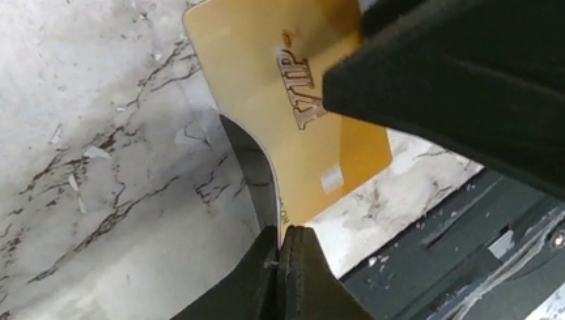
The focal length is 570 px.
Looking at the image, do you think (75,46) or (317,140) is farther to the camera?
(317,140)

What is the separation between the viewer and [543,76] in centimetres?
11.8

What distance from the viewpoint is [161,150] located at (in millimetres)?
160

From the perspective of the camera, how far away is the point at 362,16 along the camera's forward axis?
178 mm

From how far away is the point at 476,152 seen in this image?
133mm

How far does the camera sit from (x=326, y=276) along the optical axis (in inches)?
4.13

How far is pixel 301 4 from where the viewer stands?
0.543 ft

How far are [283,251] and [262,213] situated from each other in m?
0.063

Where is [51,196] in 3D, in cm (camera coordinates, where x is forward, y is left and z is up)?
(14.9, 5.9, -1.0)

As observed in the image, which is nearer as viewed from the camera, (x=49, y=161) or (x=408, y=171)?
(x=49, y=161)

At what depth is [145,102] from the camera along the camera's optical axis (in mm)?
152

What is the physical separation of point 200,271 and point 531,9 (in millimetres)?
125

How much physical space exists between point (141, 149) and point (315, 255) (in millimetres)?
64

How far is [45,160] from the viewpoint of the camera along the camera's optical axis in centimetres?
14.5

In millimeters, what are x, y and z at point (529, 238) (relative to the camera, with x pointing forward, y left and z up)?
(286, -128, -41)

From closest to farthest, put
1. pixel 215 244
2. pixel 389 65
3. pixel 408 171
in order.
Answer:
pixel 389 65 → pixel 215 244 → pixel 408 171

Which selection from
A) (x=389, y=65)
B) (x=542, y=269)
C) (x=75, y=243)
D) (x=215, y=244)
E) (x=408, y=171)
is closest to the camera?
(x=389, y=65)

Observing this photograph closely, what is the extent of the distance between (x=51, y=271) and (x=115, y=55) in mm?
62

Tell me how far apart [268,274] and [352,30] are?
0.098m

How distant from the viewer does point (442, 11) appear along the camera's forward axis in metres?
0.121

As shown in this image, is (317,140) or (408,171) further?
(408,171)

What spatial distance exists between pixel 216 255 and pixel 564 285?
246 mm

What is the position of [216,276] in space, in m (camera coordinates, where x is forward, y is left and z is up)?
(0.189, 0.022, -0.039)
